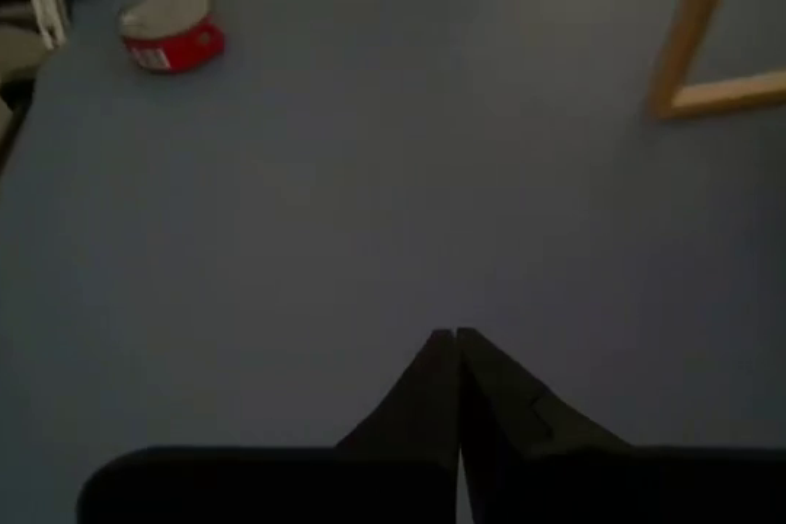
Prompt: Determine the lateral and vertical displacement of the end effector required to align it with the small red can in the gripper's own frame. Give it in metres.
Response: 0.203 m to the left; 0.098 m up

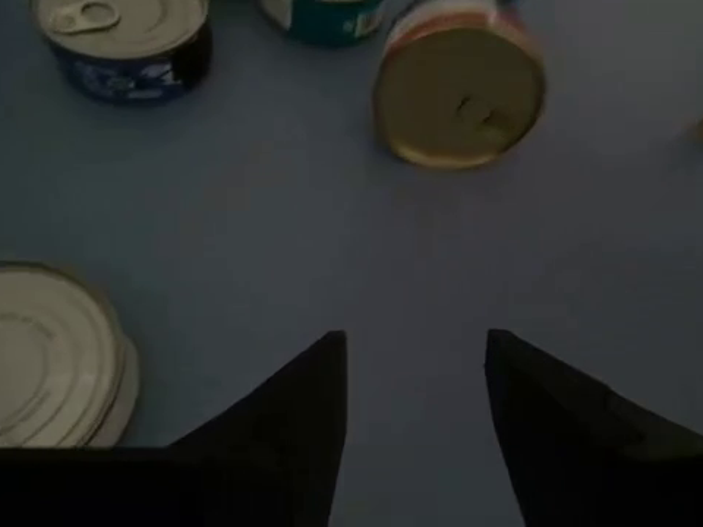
Prompt: Determine the lateral and vertical displacement of the end effector required to align it with the gold lid at pixel (460, 87) in the gripper's own frame. Give it in metres.
Response: 0.033 m to the right; 0.056 m up

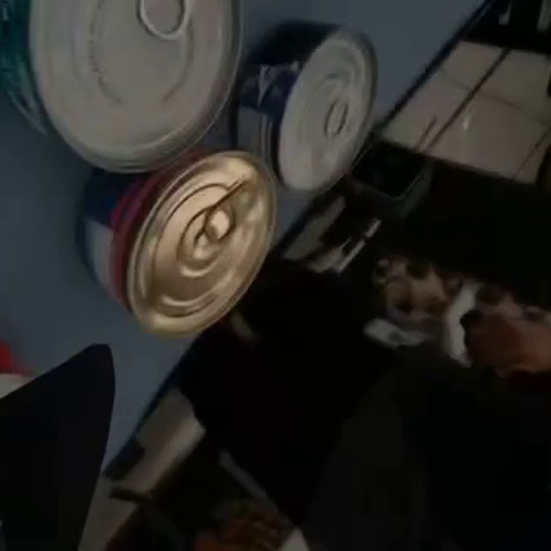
Prompt: Determine the lateral and vertical displacement of the end effector required to align it with the blue-and-red labelled can at pixel (305, 92) in the gripper's own frame. Give it in metres.
Response: 0.035 m to the right; 0.059 m up

